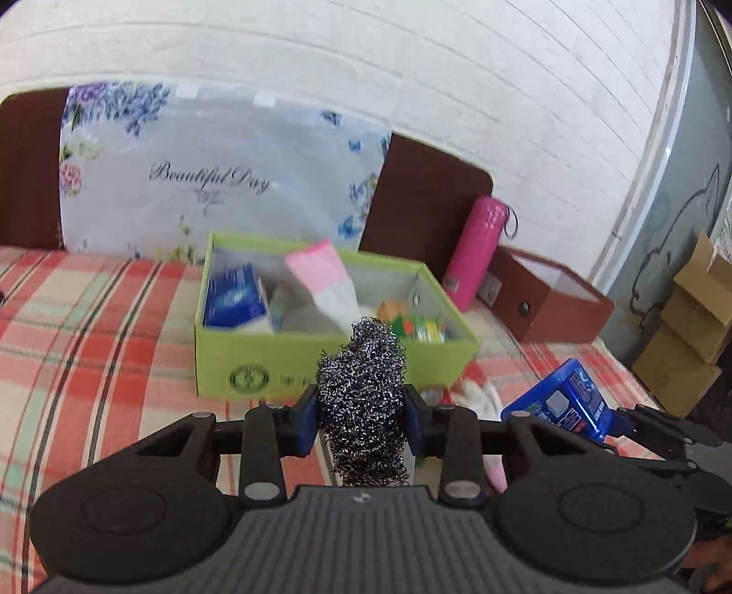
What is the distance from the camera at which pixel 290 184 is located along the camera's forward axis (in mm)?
447

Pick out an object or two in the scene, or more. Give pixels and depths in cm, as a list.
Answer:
- white glove (481,395): 35.8 cm
- blue packet (236,299): 30.2 cm
- pink-and-white glove (327,283): 35.8 cm
- open green box (293,356): 27.5 cm
- blue mint box (561,407): 16.9 cm
- steel wool scrubber (364,402): 13.2 cm

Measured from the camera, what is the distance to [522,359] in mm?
501

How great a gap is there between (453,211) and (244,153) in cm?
34.8

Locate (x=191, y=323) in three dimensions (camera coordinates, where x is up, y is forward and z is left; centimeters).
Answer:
(-1.6, 35.1, 19.2)

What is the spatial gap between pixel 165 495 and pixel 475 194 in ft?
1.936

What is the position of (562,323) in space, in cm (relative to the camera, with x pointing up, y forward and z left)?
(-2.6, 54.8, -36.9)

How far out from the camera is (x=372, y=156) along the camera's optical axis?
0.456 metres

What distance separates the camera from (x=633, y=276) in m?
0.850

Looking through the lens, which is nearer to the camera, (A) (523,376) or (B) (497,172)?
(A) (523,376)

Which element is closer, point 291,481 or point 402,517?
point 402,517

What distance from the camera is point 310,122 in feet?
1.328

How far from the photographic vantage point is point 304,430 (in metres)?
0.099

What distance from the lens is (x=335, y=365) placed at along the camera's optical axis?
5.61 inches

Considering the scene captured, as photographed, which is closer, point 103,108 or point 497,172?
point 103,108

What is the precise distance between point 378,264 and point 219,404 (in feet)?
0.849

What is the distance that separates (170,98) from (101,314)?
283 mm

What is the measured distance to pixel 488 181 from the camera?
53.2 centimetres
